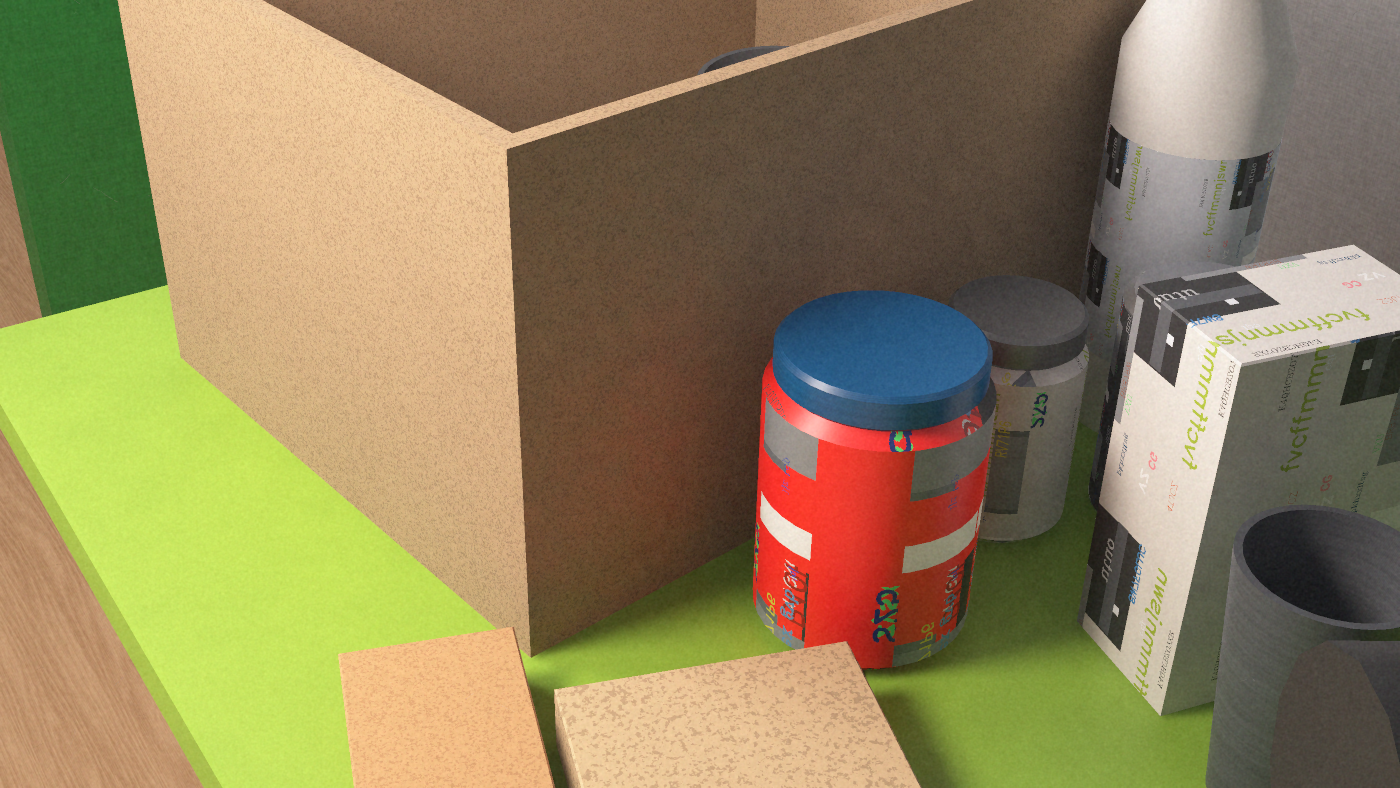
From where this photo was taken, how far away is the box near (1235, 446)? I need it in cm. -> about 57.0 cm
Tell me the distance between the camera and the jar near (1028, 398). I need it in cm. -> about 67.9 cm
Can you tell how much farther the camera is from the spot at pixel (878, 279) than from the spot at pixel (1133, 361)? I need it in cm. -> about 9.9 cm
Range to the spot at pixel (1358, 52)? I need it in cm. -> about 101.9 cm
